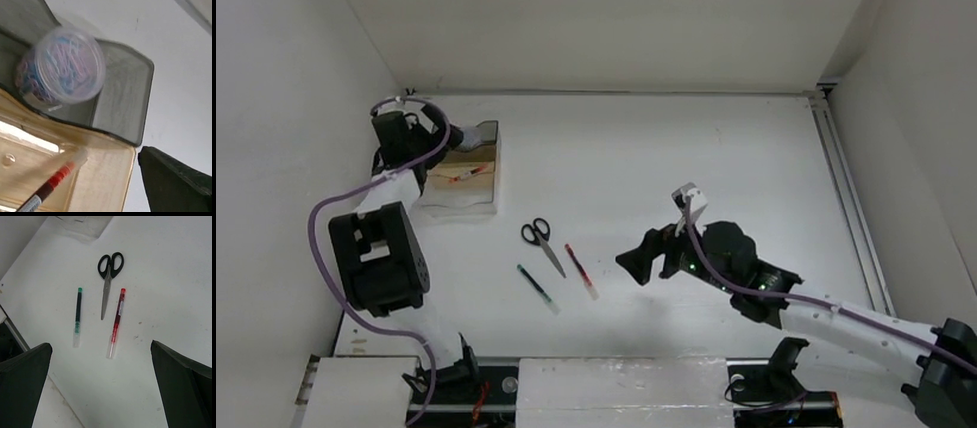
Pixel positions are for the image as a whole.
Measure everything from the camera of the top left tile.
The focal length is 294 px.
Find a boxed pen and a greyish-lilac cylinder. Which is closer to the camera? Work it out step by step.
Boxed pen: pixel (27, 207), depth: about 19.6 cm
Greyish-lilac cylinder: pixel (61, 75), depth: about 22.6 cm
Depths: 19.6 < 22.6
Answer: boxed pen
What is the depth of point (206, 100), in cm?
39.8
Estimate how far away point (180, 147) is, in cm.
36.7
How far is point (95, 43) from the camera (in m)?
0.24
